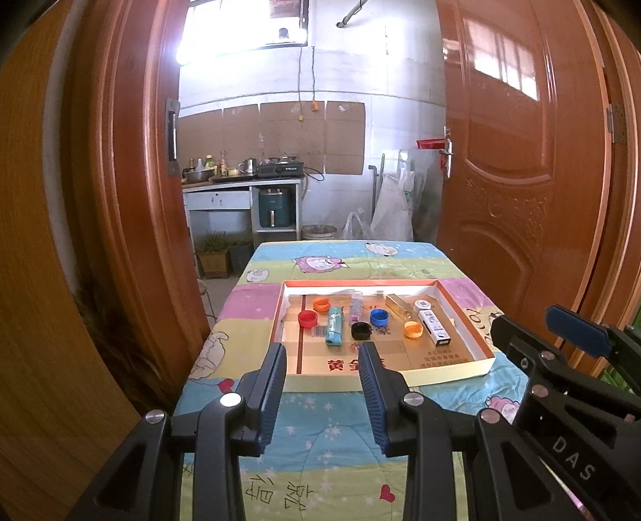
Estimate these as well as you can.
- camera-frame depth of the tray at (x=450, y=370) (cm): 27.1
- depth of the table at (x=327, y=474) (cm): 18.3
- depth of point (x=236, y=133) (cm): 201.9
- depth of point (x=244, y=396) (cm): 7.3
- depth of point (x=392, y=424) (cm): 6.4
